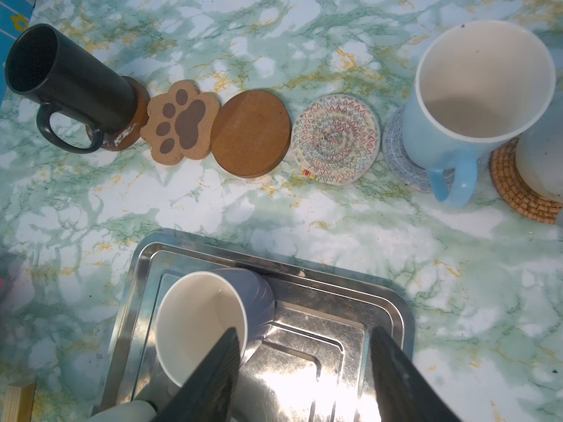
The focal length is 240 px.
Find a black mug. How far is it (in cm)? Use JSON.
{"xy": [67, 76], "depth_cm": 26.7}
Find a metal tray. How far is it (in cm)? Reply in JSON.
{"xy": [330, 303], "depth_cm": 25.8}
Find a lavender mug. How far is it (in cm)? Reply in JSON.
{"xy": [258, 299], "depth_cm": 22.4}
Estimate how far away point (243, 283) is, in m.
0.214
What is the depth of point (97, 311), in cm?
32.1
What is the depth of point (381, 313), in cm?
24.6
